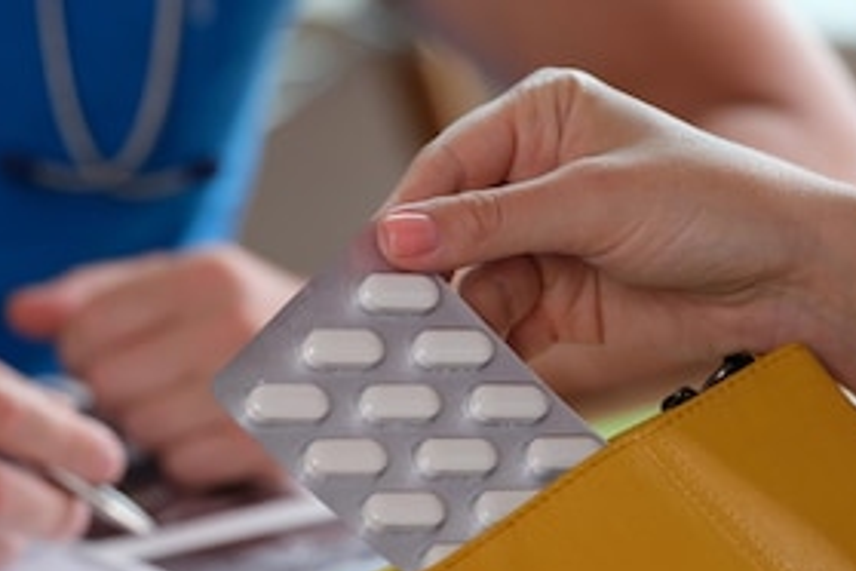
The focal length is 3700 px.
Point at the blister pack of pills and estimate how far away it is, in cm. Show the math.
Position in the image: (400, 409)
Opposite edges: (262, 330), (541, 486)
Size in pixels = √((541 − 262)² + (486 − 330)²) = 320 px
True size ≈ 6.8 cm
Distance = focal length × true size ÷ size in pixels = 3700 × 6.8 ÷ 320 = 78.6 cm
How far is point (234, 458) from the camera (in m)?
1.130
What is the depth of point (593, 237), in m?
0.793
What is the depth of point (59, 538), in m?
1.037
